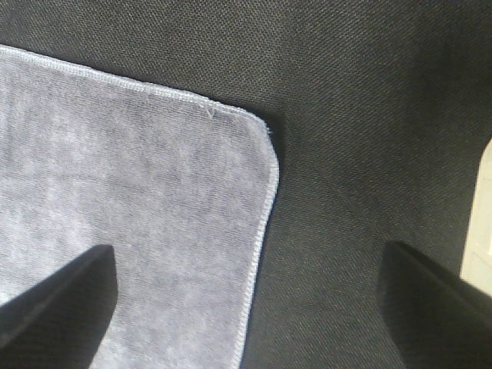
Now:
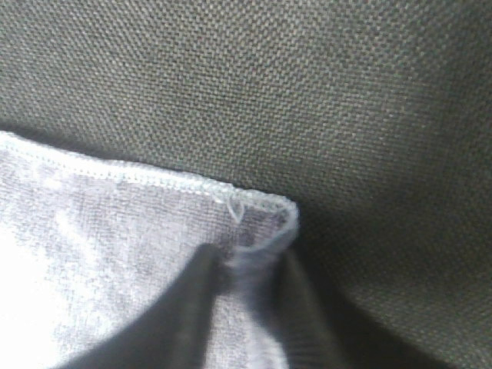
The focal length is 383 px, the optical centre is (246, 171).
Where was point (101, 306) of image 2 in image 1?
[135, 166]
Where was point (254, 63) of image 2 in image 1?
[221, 34]
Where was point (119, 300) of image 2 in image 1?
[146, 161]
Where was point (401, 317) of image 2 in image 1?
[290, 161]
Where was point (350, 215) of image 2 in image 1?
[266, 110]
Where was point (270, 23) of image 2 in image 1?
[229, 15]
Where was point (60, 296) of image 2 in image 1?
[111, 162]
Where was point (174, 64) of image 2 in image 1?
[180, 33]
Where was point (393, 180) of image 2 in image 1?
[286, 92]
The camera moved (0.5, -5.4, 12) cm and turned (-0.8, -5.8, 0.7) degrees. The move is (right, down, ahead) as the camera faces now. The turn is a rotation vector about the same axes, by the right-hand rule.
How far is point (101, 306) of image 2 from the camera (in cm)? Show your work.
In image 1: (135, 166)
Lens distortion: small
Without the rotation = (135, 166) rotated by (0.8, 5.8, -0.7) degrees = (176, 162)
Shift in y = 162 - 306 = -144 px
Pixels from centre = 162 - 171 = -9 px
Depth = (focal length × move down - pixels from centre × move ahead) / shift = (383 × (-5.4) - (-9) × 12) / (-144) = (-2068.2 - (-108)) / (-144) = -1960.2 / (-144) = 13.6 cm
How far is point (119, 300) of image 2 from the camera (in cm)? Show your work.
In image 1: (146, 161)
Lens distortion: small
Without the rotation = (146, 161) rotated by (0.8, 5.8, -0.7) degrees = (186, 157)
Shift in y = 157 - 300 = -143 px
Pixels from centre = 157 - 171 = -14 px
Depth = (focal length × move down - pixels from centre × move ahead) / shift = (383 × (-5.4) - (-14) × 12) / (-143) = (-2068.2 - (-168)) / (-143) = -1900.2 / (-143) = 13.3 cm
